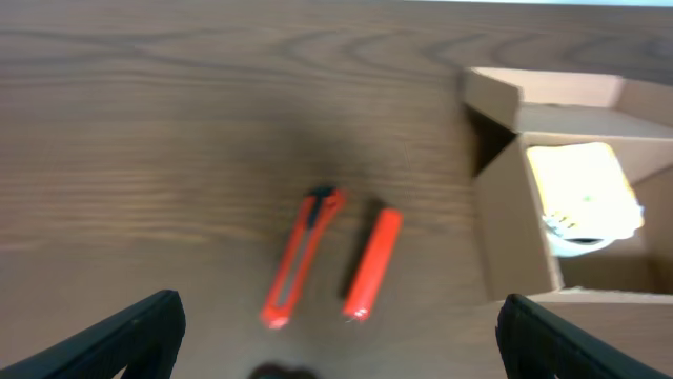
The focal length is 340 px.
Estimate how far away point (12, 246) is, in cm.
32.2
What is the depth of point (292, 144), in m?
0.388
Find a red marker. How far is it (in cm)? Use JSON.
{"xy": [361, 299], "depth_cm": 30.0}
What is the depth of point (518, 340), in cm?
8.4
